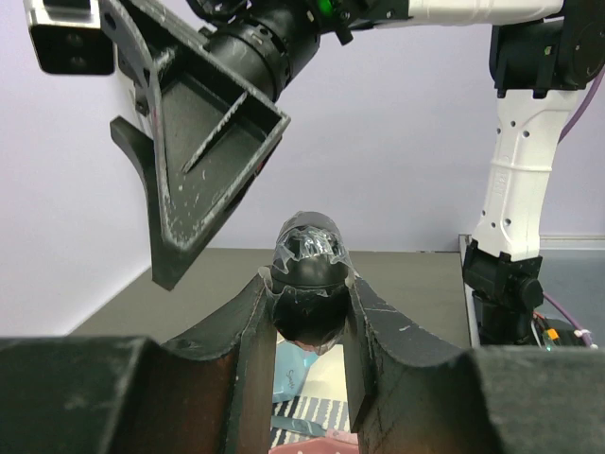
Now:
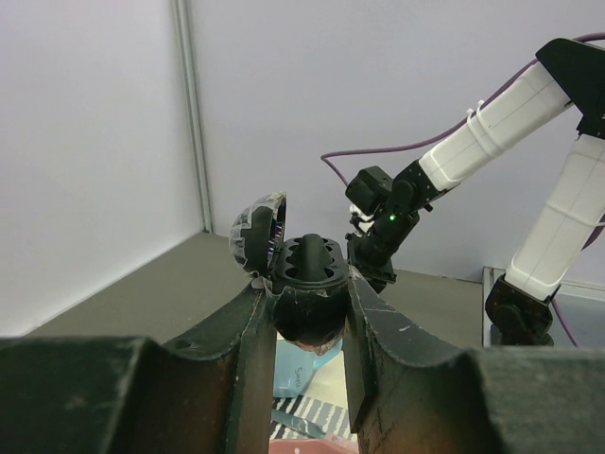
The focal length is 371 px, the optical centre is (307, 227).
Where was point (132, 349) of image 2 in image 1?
on the gripper
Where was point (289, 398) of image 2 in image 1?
[286, 401]
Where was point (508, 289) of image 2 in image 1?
[481, 257]
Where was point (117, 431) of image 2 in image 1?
on the gripper
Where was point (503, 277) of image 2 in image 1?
[475, 245]
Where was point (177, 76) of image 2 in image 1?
[121, 92]
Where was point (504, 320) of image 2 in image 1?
[484, 287]
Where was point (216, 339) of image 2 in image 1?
on the gripper
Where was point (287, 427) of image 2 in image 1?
[288, 431]
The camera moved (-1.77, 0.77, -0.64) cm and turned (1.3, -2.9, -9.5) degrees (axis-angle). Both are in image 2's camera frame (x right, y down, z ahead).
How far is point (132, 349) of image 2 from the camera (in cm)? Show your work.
Same point in image 1: it moves with the camera, so can't triangulate
Depth ≈ 3.7 cm
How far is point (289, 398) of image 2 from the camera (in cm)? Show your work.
Same point in image 1: (286, 401)
Lens distortion: small
Without the rotation = (286, 401) rotated by (-1.3, 2.9, 9.5) degrees = (275, 406)
Disparity in x = 275 − 289 = -14 px
Pixels from centre = 275 − 307 = -32 px
Depth = (focal length × move right − pixels from centre × move ahead) / disparity = (371 × (-1.77) − (-32) × (-0.64)) / (-14) = (-656.67 − 20.48) / (-14) = -677.15 / (-14) = 48.4 cm
